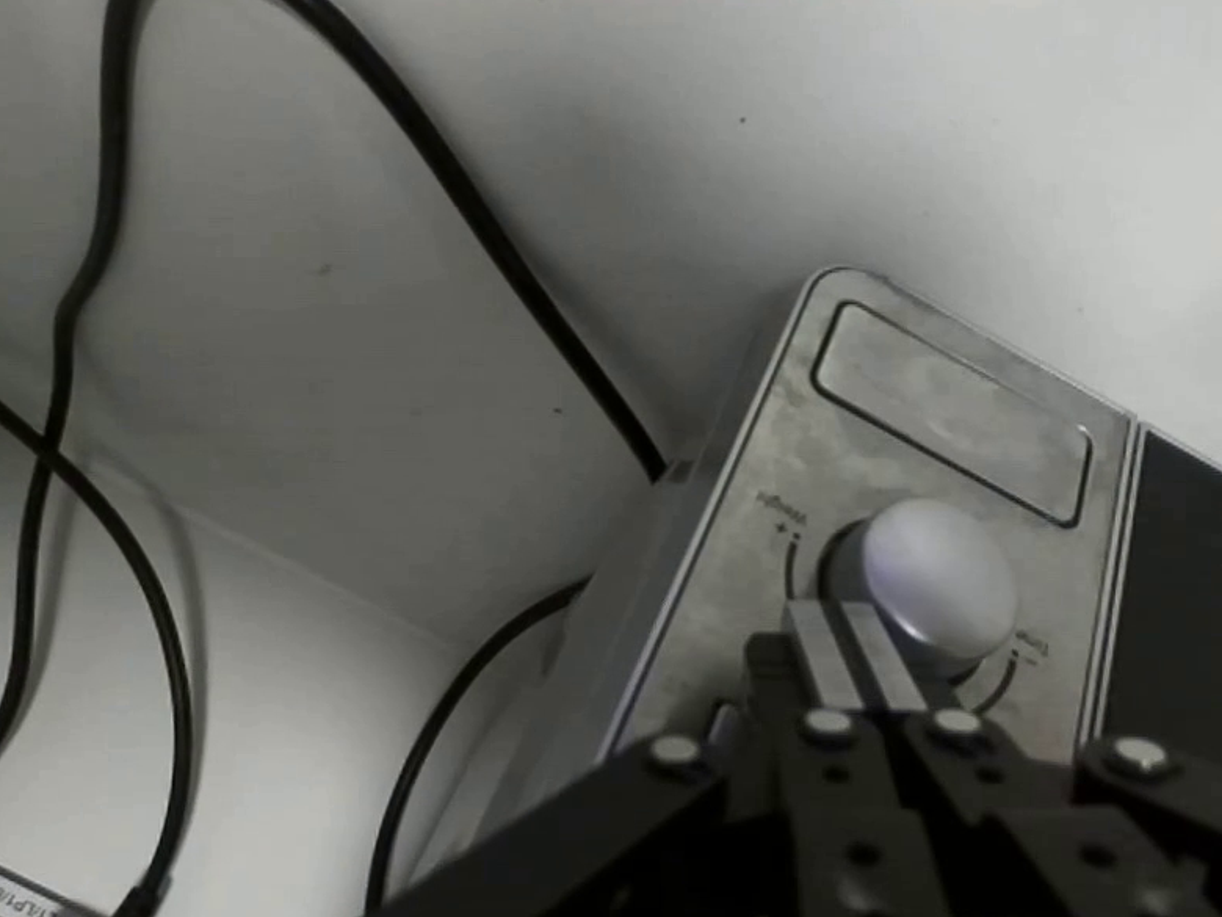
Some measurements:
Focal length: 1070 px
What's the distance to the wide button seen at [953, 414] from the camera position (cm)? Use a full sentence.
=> Along the camera's viewing axis, the wide button seen at [953, 414] is 21.4 centimeters out.
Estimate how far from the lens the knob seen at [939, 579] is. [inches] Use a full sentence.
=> The depth of the knob seen at [939, 579] is 7.1 inches.
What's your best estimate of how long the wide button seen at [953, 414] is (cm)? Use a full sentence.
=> Along its longest axis, the wide button seen at [953, 414] measures 6.0 centimeters.
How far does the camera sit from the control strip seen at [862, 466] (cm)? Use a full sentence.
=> The camera is separated from the control strip seen at [862, 466] by 20.0 centimeters.
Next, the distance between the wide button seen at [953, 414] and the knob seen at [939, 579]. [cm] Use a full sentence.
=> Going straight from the wide button seen at [953, 414] to the knob seen at [939, 579] covers 4.9 centimeters.
